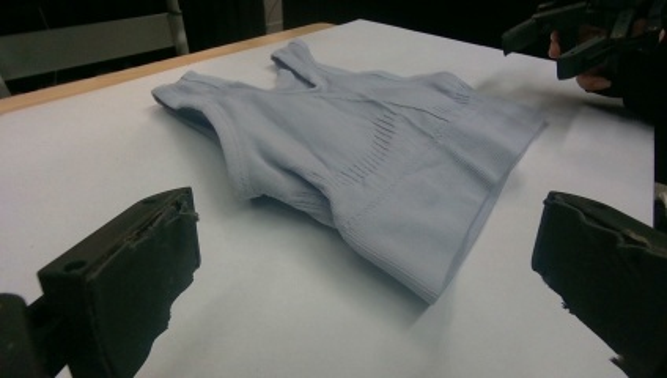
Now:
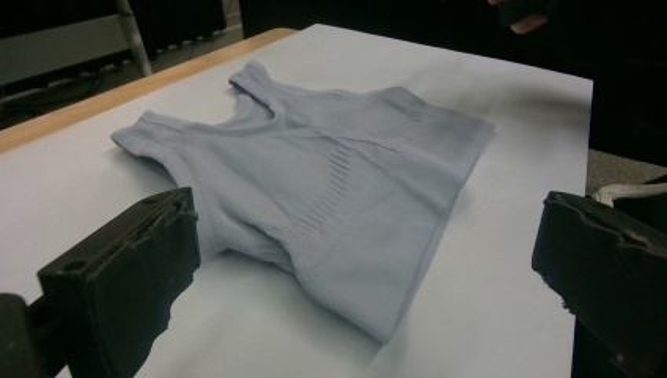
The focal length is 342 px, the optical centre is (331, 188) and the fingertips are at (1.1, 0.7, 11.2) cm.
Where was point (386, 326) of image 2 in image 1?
[434, 284]
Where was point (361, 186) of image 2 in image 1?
[406, 150]
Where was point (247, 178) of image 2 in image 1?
[287, 129]
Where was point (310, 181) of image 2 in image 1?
[353, 139]
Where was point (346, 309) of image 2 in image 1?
[390, 260]
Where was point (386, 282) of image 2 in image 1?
[433, 243]
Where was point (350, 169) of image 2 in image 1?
[395, 132]
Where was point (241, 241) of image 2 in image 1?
[277, 186]
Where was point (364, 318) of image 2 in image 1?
[409, 272]
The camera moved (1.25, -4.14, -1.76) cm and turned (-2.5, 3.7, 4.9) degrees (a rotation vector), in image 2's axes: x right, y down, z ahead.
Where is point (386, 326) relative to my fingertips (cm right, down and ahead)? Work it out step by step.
Match in image 1: (434, 284)
Lens distortion: small
Without the rotation = (434, 284) rotated by (2.5, -3.7, -4.9) degrees = (416, 259)
Shift in y = 259 - 326 = -67 px
Pixels from centre = 259 - 188 = 71 px
Depth = (focal length * move down - pixels from centre * move ahead) / shift = (342 * (-4.14) - 71 * (-1.76)) / (-67) = (-1415.88 - (-124.96)) / (-67) = -1290.92 / (-67) = 19.3 cm
Right of the camera = (x - centre x) * depth / focal length = (386 - 331) * 19.3 / 342 = 3.1 cm
Down from the camera = (y - centre y) * depth / focal length = (326 - 188) * 19.3 / 342 = 7.8 cm
From the fingertips = (right, down, depth) - fingertips = (3.1, 7.8, 19.3) - (1.1, 0.7, 11.2) = (2.0, 7.1, 8.1) cm
Between the fingers? no
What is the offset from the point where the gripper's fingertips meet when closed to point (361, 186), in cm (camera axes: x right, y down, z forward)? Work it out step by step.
Match in image 1: (406, 150)
Lens distortion: small
Without the rotation = (406, 150) rotated by (2.5, -3.7, -4.9) degrees = (379, 130)
Shift in y = 130 - 186 = -56 px
Pixels from centre = 130 - 188 = -58 px
Depth = (focal length * move down - pixels from centre * move ahead) / shift = (342 * (-4.14) - (-58) * (-1.76)) / (-56) = (-1415.88 - 102.08) / (-56) = -1517.96 / (-56) = 27.1 cm
Right of the camera = (x - centre x) * depth / focal length = (361 - 331) * 27.1 / 342 = 2.4 cm
Down from the camera = (y - centre y) * depth / focal length = (186 - 188) * 27.1 / 342 = -0.2 cm
From the fingertips = (right, down, depth) - fingertips = (2.4, -0.2, 27.1) - (1.1, 0.7, 11.2) = (1.3, -0.9, 15.9) cm
Between the fingers? no
